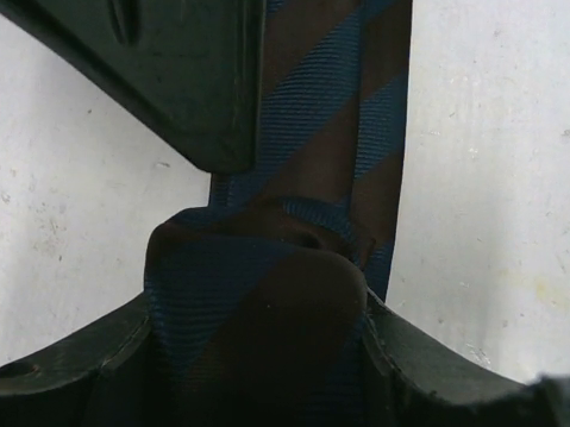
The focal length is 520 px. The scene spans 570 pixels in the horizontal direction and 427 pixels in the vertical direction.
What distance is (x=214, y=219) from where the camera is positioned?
0.121m

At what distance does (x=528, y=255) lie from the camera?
156 mm

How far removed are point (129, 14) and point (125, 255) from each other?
0.087m

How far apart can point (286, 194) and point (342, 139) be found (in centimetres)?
2.5

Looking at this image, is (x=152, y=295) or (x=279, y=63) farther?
(x=279, y=63)

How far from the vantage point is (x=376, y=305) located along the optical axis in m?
0.109

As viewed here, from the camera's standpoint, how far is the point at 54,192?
0.165 meters

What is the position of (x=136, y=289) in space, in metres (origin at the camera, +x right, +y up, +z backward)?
(-0.045, -0.023, -0.156)

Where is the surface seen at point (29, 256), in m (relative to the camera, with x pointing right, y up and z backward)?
(-0.080, -0.013, -0.160)

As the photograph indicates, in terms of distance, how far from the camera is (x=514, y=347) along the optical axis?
0.149 m

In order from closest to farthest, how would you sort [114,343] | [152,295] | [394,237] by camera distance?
[114,343]
[152,295]
[394,237]

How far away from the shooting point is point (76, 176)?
0.546ft

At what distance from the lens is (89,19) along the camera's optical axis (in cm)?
8.8

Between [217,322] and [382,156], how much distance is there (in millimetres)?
82

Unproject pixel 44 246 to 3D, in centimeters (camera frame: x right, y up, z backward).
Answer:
(-7.5, -1.0, -16.0)

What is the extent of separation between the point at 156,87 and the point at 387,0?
108 mm

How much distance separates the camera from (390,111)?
16.4 cm

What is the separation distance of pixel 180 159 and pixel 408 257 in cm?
7.8

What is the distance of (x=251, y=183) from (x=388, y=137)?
4.5cm

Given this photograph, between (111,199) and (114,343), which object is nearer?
(114,343)

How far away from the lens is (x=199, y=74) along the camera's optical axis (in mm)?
97

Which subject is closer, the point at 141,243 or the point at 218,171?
the point at 218,171

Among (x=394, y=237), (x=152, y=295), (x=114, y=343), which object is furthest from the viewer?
(x=394, y=237)
